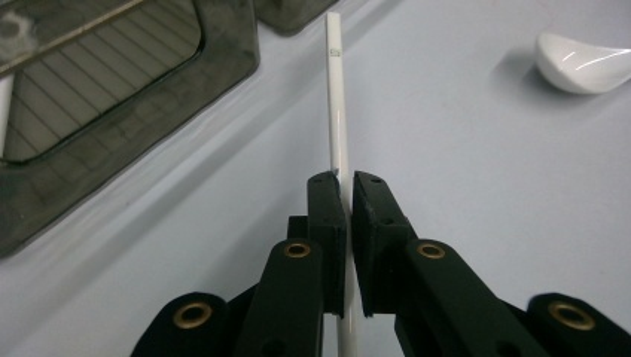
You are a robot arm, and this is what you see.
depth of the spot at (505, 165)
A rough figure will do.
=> 16 centimeters
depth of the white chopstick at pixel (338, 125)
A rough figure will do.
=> 12 centimeters
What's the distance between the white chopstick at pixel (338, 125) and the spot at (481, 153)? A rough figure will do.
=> 9 centimeters
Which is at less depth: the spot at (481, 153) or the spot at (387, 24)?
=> the spot at (481, 153)
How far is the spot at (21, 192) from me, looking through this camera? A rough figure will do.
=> 11 centimeters
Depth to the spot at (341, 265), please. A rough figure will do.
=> 8 centimeters
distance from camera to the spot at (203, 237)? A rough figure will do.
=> 14 centimeters
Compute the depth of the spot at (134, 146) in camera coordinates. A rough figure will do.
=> 14 centimeters
